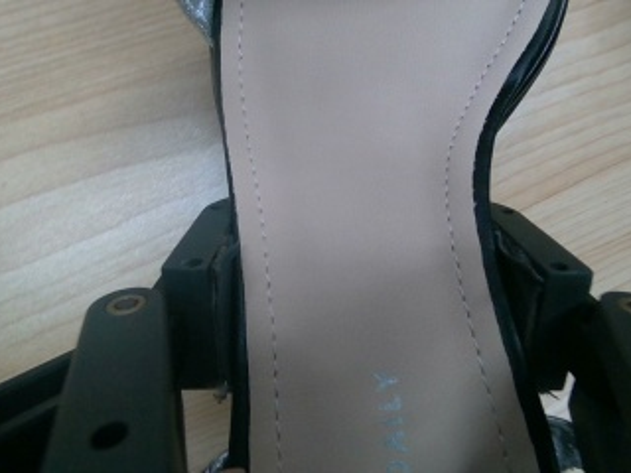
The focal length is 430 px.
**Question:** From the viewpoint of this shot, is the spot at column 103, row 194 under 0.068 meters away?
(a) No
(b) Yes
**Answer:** (a)

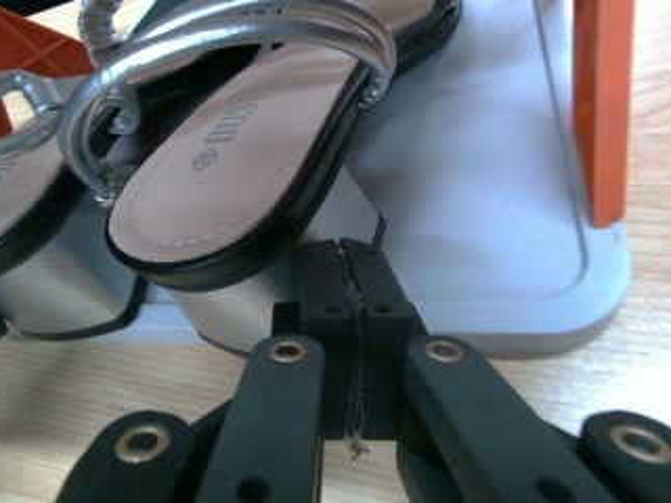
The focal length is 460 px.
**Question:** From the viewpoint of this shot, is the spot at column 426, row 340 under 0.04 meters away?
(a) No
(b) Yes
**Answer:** (a)

